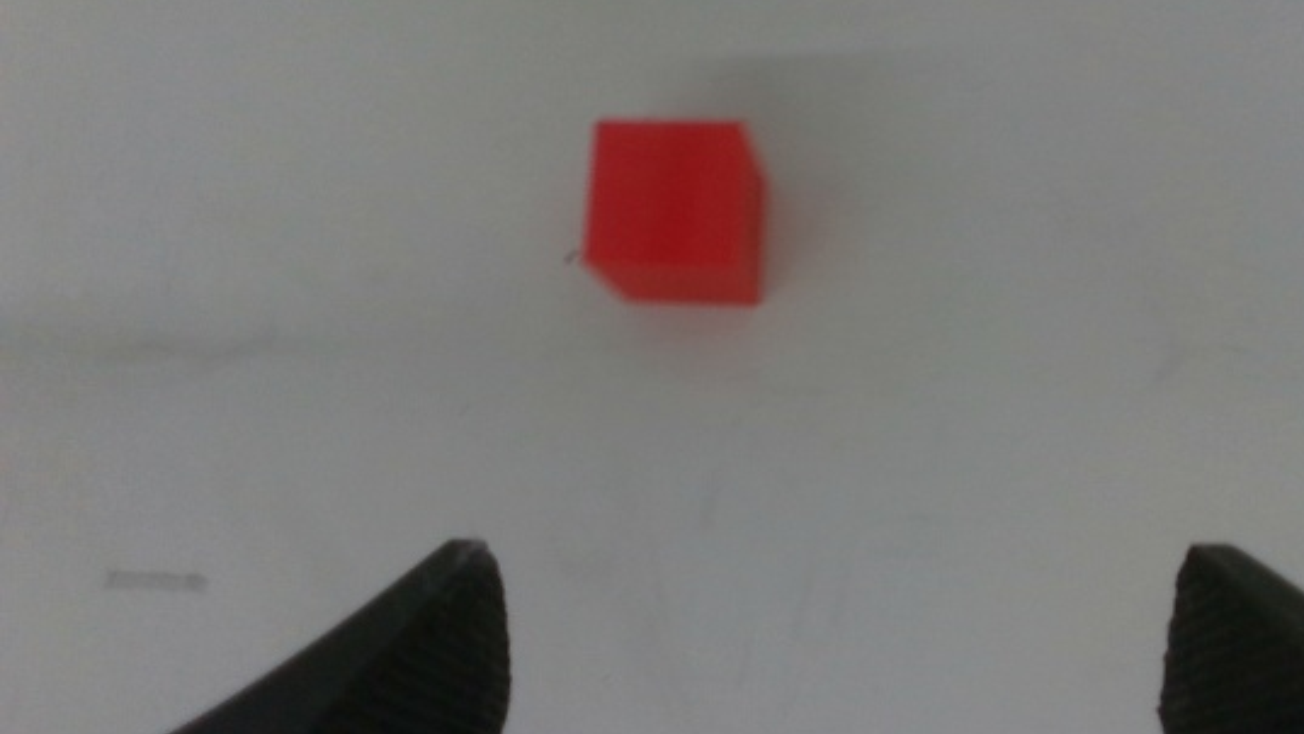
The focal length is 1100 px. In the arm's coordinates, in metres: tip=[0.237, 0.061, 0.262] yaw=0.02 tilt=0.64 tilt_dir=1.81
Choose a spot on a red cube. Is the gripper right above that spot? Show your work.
Red cube: at (676, 190)
Spot straight below the gripper: (917, 626)
Offset right in the picture ≈ -0.069 m
Offset up in the picture ≈ 0.129 m
Picture right, in the arm's axes = (cos(yaw), sin(yaw)) = (cos(0.02), sin(0.02)) = (1.000, 0.020)
Picture up, in the arm's axes = (-sin(yaw), cos(yaw)) = (-0.020, 1.000)
Move = offset right · picture right + offset up · picture up = -0.069 · (1.000, 0.020) + 0.129 · (-0.020, 1.000) = (-0.072, 0.128) m
Target = tip + move = (0.237, 0.061) + (-0.072, 0.128) = (0.165, 0.189) m
Distance to move = √((-0.072)² + 0.128²) = 0.147 m
Lined up (within 0.02 m)? 0.147 ≥ 0.02, so no
